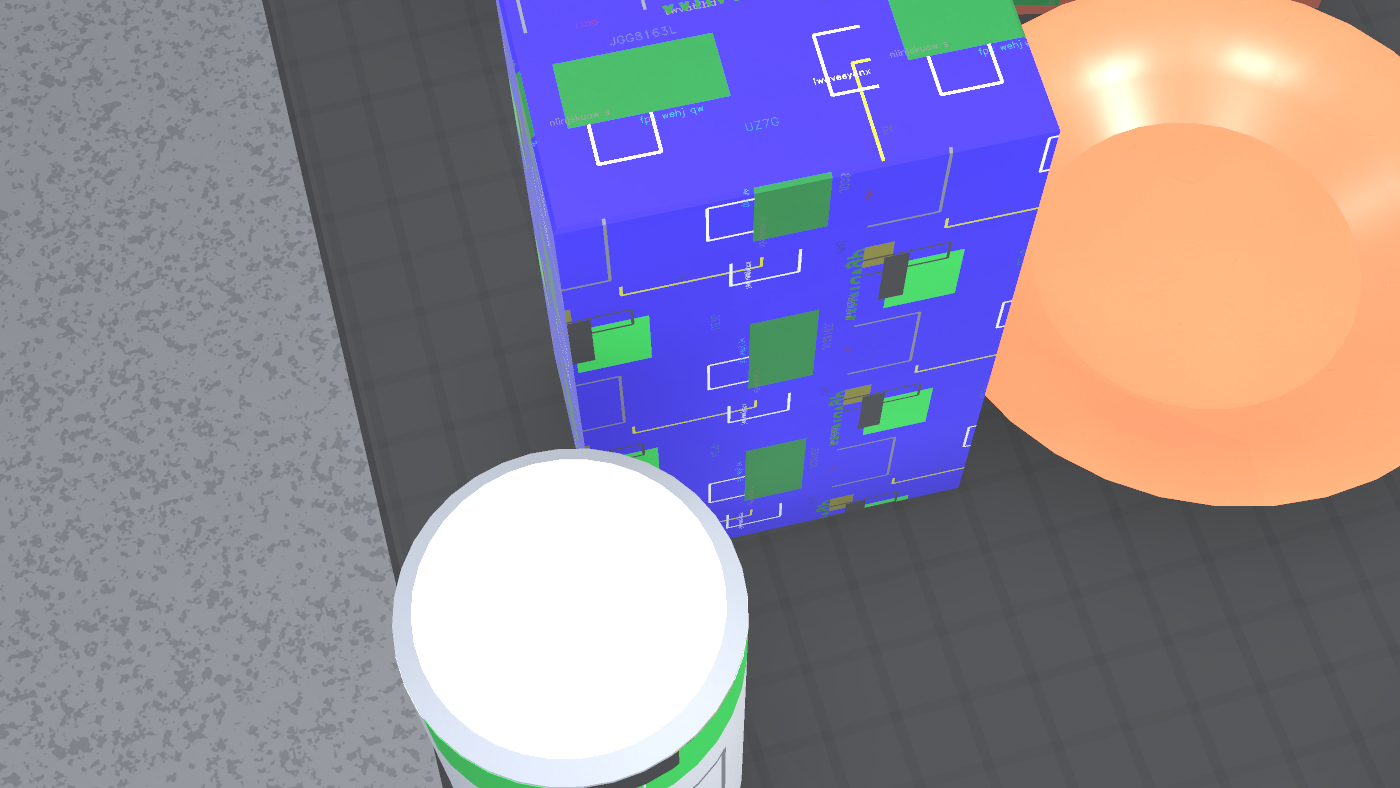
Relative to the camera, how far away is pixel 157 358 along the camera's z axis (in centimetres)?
121.4

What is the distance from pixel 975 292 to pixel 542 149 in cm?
10.2

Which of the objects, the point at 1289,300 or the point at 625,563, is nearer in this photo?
the point at 625,563

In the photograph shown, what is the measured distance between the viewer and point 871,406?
0.447 m

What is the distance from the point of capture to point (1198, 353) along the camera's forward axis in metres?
0.518

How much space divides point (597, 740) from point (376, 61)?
0.271 metres

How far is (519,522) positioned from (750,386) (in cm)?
7.1

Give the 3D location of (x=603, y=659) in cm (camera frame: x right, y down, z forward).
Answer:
(-1.7, 4.8, 36.1)

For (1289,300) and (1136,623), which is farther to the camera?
(1289,300)

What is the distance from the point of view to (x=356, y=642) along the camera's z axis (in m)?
1.136

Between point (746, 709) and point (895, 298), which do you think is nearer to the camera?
point (895, 298)

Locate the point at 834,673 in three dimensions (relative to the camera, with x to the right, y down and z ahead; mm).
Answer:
(33, 68, 486)

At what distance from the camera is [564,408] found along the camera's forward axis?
1.696 ft

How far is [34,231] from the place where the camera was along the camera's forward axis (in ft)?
4.109

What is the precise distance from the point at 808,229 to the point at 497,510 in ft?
0.257

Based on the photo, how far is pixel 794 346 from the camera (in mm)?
410

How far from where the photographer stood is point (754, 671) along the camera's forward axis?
0.486 m
